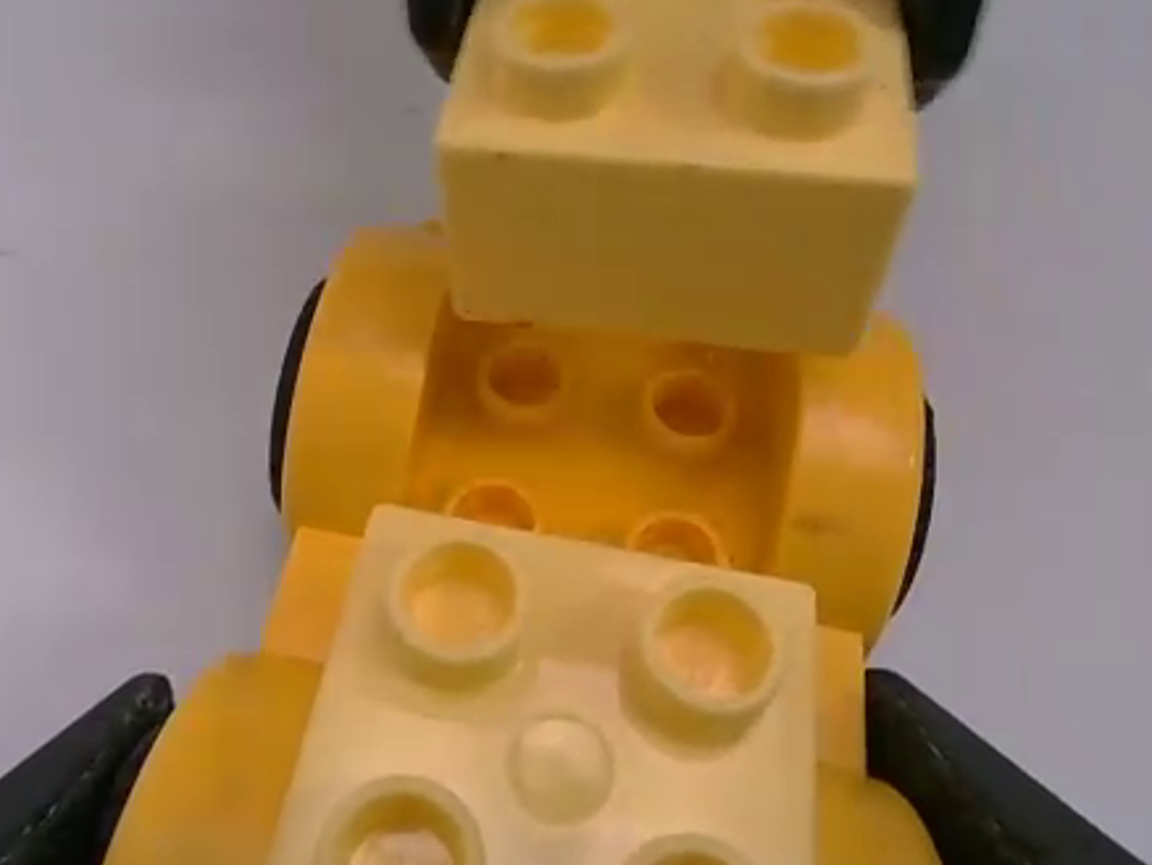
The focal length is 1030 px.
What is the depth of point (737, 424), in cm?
9.9
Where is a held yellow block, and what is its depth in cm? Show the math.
Pixel: (669, 237)
Edge pixels: (446, 103), (914, 120)
Size in the image = √((914 − 446)² + (120 − 103)²) = 468 px
Real size ≈ 3.2 cm
Depth = focal length × real size ÷ size in the image = 1030 × 3.2 ÷ 468 = 7.0 cm
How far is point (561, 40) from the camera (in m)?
0.076
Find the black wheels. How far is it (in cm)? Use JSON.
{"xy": [924, 521], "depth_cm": 9.6}
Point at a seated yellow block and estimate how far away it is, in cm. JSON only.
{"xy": [556, 755], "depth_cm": 6.3}
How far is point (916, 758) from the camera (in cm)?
7.4
